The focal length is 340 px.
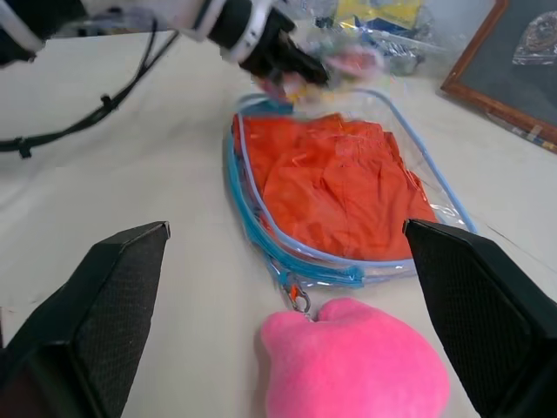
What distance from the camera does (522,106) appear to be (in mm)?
516

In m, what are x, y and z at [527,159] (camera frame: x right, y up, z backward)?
(0.339, 0.066, -0.449)

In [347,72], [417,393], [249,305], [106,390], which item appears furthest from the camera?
[347,72]

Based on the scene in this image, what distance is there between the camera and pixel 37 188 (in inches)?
12.40

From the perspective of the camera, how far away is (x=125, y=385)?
70mm

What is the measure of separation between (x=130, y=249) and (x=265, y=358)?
16.5cm

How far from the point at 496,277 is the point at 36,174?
37.8cm

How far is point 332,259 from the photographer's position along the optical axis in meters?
0.247

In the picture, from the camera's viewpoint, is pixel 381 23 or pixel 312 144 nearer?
pixel 312 144

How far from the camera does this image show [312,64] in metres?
0.305

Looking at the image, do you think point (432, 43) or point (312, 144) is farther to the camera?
point (432, 43)

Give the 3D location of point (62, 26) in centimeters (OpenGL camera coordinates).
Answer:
(-14.6, 12.8, -23.8)

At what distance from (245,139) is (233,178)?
0.170ft

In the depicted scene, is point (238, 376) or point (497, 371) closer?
point (497, 371)

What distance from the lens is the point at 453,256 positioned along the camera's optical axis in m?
0.076

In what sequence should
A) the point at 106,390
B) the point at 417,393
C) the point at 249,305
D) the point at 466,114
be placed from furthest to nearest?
the point at 466,114 > the point at 249,305 > the point at 417,393 > the point at 106,390

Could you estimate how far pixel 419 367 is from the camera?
0.550 feet

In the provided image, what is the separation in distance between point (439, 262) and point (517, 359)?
0.028 meters

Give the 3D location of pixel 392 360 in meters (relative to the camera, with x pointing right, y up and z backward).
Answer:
(0.059, -0.073, -0.167)

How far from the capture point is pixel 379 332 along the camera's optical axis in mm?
179

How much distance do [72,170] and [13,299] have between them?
0.146m

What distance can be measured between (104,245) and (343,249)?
21.0 centimetres

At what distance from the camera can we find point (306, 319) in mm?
220
